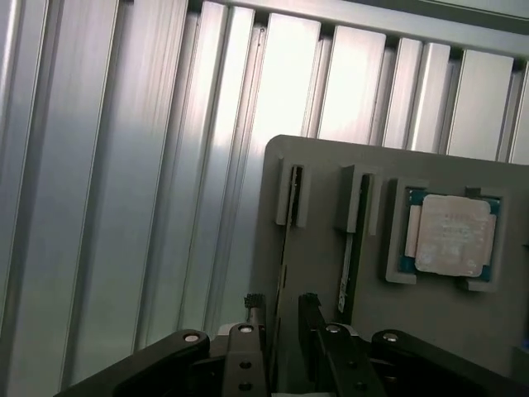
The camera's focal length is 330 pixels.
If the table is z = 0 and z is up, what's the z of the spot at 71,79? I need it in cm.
Its height is 0.0cm.
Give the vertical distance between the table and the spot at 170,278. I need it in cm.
It's 0.0cm up.
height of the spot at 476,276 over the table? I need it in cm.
It's 2.0cm up.
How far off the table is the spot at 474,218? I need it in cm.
It's 2.1cm up.
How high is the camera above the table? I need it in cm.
The camera is at 19.3cm.
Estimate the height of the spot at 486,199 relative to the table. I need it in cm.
Its height is 1.8cm.
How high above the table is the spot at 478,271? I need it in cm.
Its height is 2.0cm.
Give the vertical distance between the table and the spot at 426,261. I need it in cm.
It's 2.0cm up.
